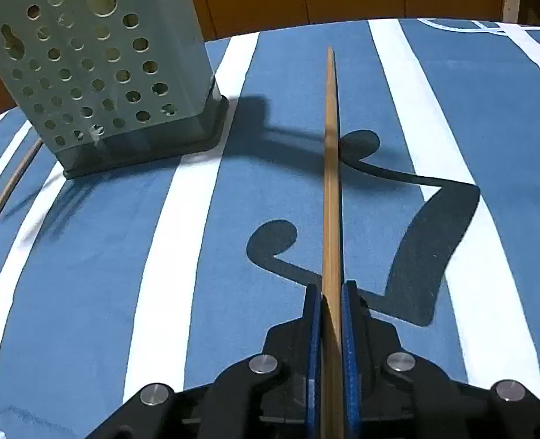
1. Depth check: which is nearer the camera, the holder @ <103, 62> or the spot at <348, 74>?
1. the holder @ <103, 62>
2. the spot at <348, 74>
1.
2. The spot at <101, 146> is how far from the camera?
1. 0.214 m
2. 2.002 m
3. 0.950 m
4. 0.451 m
1.
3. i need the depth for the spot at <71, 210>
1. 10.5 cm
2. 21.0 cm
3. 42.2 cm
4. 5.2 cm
2.
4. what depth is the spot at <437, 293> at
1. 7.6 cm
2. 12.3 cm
2.
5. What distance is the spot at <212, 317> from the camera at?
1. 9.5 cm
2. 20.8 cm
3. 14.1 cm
3.
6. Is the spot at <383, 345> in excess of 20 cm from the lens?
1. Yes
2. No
2.
